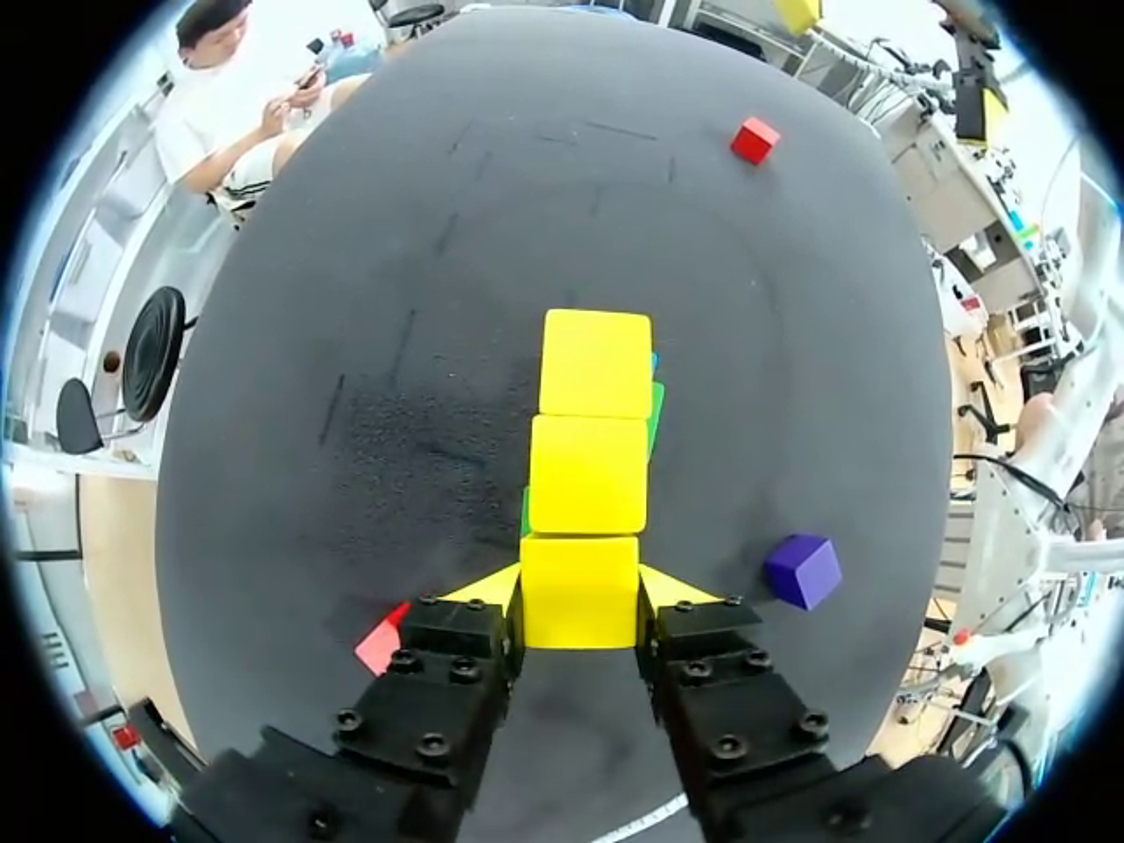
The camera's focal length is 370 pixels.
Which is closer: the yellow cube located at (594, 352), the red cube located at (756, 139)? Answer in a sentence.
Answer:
The yellow cube is nearer.
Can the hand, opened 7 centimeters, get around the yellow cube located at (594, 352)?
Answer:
yes
